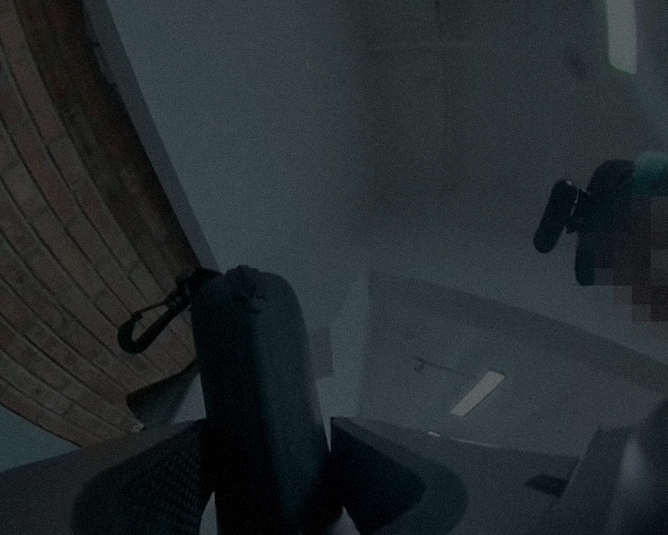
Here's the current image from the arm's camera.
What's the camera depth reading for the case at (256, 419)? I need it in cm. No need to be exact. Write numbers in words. Eight centimetres.
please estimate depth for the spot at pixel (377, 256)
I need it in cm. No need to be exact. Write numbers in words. One hundred forty-four centimetres.
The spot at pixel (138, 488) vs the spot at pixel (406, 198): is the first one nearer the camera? Yes.
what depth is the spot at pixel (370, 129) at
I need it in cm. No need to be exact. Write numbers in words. One hundred sixty-one centimetres.
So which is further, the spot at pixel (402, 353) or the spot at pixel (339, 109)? The spot at pixel (402, 353).
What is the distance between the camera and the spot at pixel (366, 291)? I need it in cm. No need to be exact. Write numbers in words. One hundred thirty-two centimetres.
